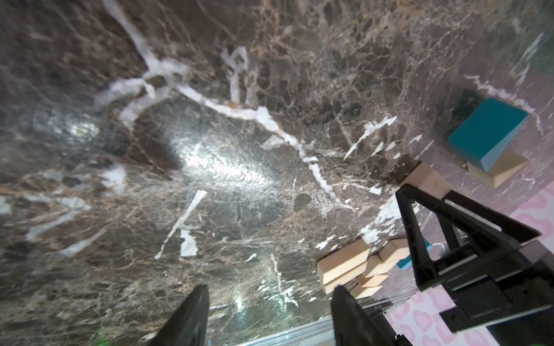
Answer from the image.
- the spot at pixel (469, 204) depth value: 20.1 centimeters
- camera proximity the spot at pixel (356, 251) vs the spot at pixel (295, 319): the spot at pixel (356, 251)
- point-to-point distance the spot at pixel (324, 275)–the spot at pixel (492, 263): 13.4 centimeters
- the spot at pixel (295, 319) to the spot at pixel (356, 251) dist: 17.6 centimeters
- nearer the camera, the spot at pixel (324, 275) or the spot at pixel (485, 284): the spot at pixel (485, 284)
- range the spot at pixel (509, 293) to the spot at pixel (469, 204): 8.1 centimeters
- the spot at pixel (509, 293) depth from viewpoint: 13.8 centimeters
